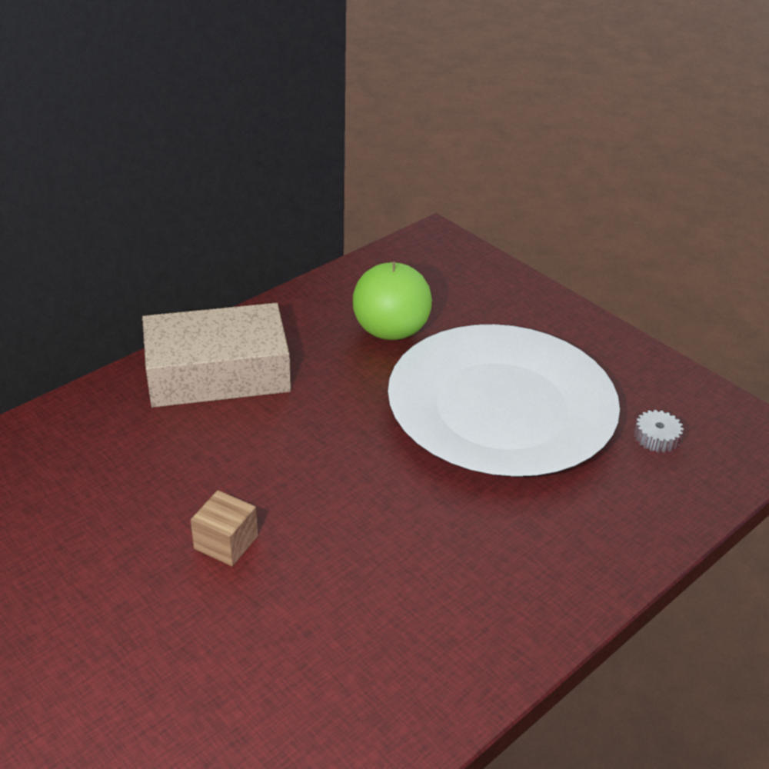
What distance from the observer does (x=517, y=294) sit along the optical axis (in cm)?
113.3

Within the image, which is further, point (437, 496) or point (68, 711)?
point (437, 496)

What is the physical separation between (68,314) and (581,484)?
2.019 ft

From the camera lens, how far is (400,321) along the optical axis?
102.2cm

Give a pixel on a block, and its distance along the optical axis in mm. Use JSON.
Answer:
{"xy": [224, 527], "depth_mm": 816}

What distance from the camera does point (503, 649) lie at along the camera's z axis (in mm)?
782

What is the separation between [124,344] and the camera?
1.267 metres

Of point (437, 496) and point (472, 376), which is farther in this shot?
point (472, 376)

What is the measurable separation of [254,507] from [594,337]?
428 millimetres

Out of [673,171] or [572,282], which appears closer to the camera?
[572,282]

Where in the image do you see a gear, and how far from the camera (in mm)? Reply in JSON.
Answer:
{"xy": [658, 431], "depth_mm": 950}

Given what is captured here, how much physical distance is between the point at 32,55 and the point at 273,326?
34.6 cm

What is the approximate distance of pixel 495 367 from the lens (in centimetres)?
103.0

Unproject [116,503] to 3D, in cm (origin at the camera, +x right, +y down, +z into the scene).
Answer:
(-22.4, 9.9, 88.1)

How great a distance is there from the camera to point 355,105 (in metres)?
2.963

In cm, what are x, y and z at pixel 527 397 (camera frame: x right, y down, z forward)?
(13.6, 1.2, 99.7)

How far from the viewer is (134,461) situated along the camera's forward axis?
0.920 meters

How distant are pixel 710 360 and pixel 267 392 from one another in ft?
4.510

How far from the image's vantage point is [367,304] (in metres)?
1.024
